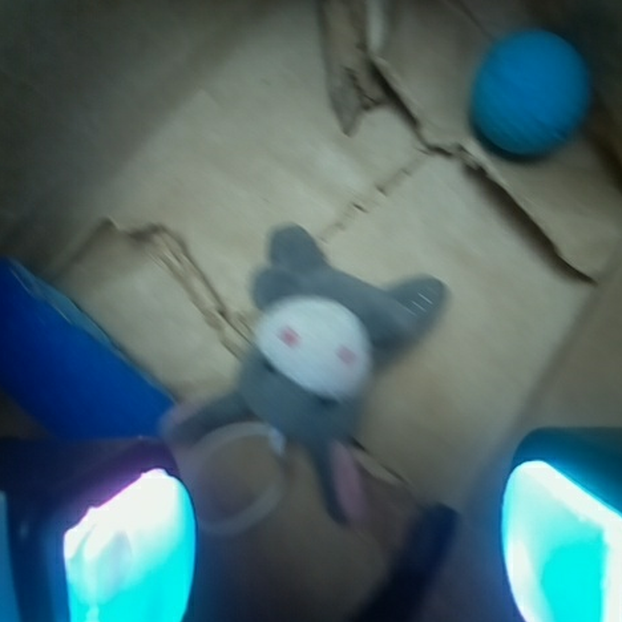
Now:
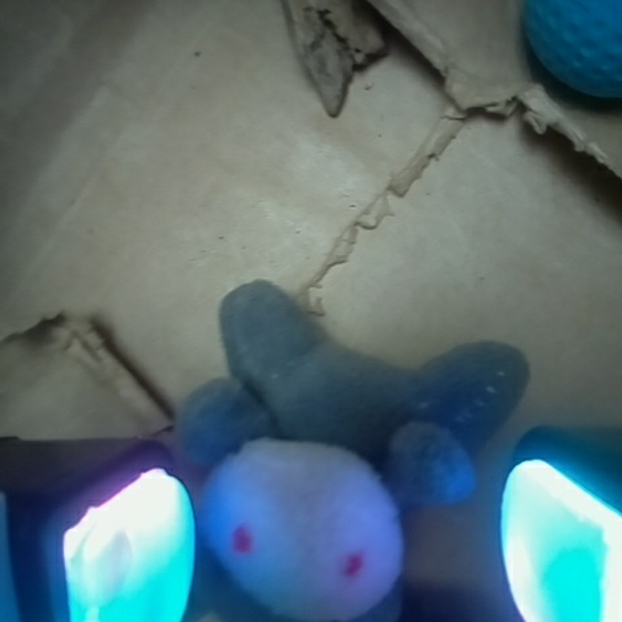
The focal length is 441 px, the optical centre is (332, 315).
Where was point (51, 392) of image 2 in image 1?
[138, 278]
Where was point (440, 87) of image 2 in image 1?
[415, 129]
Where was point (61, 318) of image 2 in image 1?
[158, 229]
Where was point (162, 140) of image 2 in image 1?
[236, 131]
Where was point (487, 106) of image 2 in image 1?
[441, 146]
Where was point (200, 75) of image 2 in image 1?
[266, 95]
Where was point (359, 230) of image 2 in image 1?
[355, 210]
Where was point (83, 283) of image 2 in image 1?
[168, 213]
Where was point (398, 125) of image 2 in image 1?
[387, 149]
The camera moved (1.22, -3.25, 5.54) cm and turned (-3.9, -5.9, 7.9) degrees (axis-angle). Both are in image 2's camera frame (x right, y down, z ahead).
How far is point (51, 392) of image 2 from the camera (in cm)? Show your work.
Same point in image 1: (138, 278)
Lens distortion: too large to triangulate
Depth by eye ≈ 9.8 cm
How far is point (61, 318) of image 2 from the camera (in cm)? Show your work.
Same point in image 1: (158, 229)
Lens distortion: too large to triangulate
Depth by eye ≈ 9.5 cm
